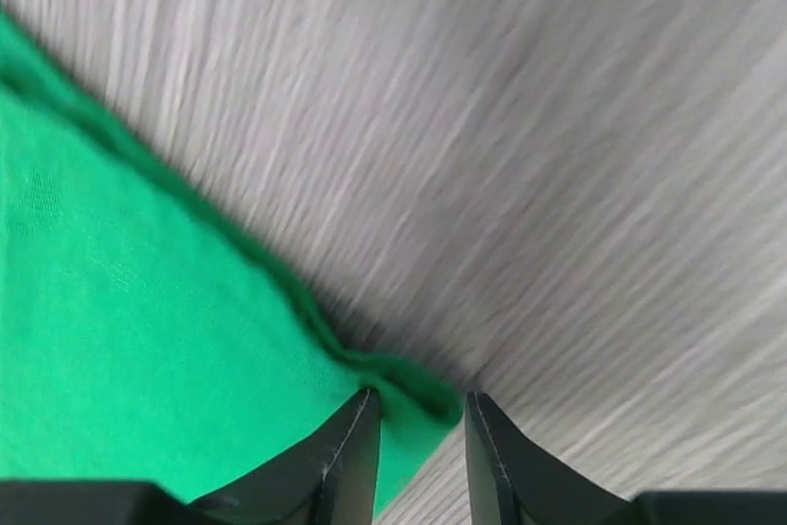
### State the lateral offset of the green cloth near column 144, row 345 with respect to the gripper tips.
9.5 centimeters left.

### In gripper-forward terms, how far away is the green cloth from the tips?
About 3.8 centimeters, forward only.

